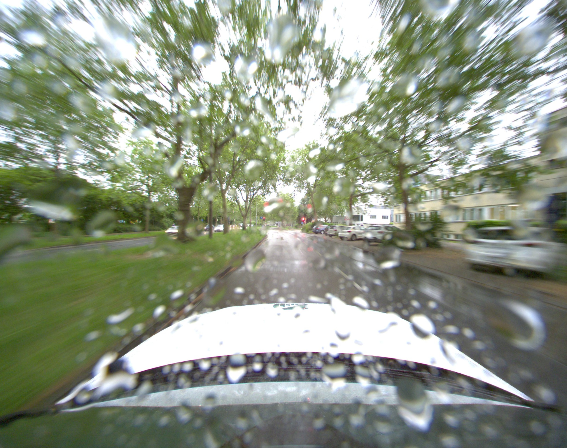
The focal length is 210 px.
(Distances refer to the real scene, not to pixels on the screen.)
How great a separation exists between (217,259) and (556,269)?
9047mm

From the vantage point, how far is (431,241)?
43.0 ft

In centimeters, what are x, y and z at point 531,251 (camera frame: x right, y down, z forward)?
(661, 77, 574)

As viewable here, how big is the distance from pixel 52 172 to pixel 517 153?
116 ft

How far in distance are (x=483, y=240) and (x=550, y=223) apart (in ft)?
35.2

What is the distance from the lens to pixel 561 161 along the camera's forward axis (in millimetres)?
8801

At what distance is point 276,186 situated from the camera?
3755 cm

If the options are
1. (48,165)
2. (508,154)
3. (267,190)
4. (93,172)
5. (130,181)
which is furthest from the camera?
(267,190)

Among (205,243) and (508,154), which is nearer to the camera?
(205,243)

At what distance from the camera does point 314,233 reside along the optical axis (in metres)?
37.1

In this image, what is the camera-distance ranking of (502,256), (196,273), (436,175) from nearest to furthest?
(196,273), (502,256), (436,175)

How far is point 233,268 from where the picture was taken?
709 centimetres

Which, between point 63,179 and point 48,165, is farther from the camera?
point 63,179

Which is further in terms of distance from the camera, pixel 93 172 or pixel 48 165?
pixel 93 172

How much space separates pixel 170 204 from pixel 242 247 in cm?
4081

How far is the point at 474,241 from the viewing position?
6845 mm

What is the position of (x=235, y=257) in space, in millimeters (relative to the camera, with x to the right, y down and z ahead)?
(-2083, 1393, 8526)

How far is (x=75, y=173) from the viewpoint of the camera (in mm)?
20752

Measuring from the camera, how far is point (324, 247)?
13.7 meters

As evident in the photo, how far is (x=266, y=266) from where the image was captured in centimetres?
728

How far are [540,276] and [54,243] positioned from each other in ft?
85.9

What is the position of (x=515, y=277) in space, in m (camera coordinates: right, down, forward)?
(6.25, 1.49, 5.81)

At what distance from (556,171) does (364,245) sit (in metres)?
10.4
